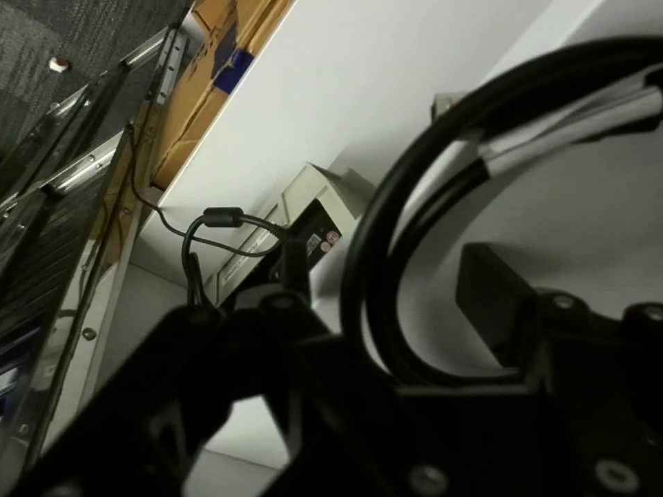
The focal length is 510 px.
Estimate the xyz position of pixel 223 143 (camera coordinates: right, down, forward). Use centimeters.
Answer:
(-10.4, -10.1, 48.0)

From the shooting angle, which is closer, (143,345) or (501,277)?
(143,345)

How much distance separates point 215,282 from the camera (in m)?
0.524

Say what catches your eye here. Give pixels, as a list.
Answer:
- cable [354,282]

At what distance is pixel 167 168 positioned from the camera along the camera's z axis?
60.6 cm

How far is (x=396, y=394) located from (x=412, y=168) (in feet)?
0.226

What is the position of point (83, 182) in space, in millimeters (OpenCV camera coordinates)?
(-349, -93, 696)

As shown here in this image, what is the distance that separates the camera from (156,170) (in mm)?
609

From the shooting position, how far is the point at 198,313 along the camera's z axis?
112 millimetres

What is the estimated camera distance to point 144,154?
0.648m

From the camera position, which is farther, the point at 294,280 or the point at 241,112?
the point at 241,112

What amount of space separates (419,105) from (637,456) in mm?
440

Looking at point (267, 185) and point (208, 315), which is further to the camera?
point (267, 185)

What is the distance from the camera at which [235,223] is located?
45.9cm

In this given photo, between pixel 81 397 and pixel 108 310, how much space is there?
0.092 metres

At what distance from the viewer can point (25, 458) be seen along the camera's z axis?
0.974ft

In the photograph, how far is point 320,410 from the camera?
0.086 meters

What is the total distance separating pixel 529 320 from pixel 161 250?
46.9 centimetres
